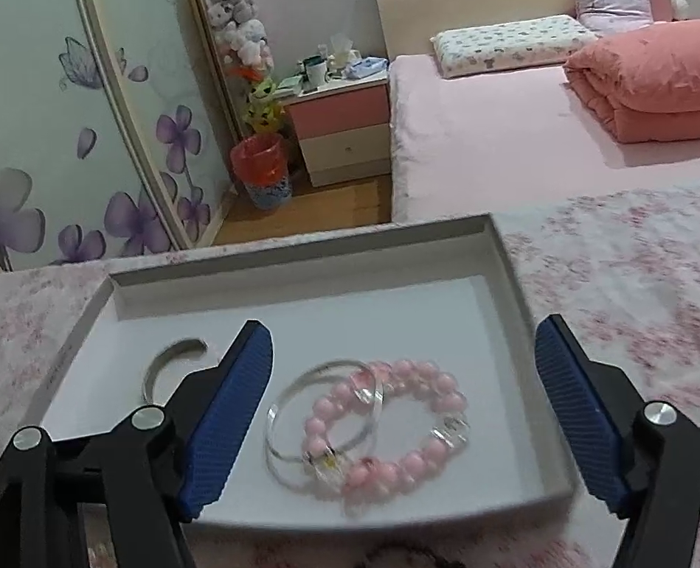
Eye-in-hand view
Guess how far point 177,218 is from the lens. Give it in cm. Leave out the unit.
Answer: 169.9
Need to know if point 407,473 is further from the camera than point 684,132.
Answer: No.
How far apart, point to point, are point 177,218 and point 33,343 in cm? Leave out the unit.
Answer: 140.8
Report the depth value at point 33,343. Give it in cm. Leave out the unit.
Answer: 37.6
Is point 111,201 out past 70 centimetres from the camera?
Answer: Yes.
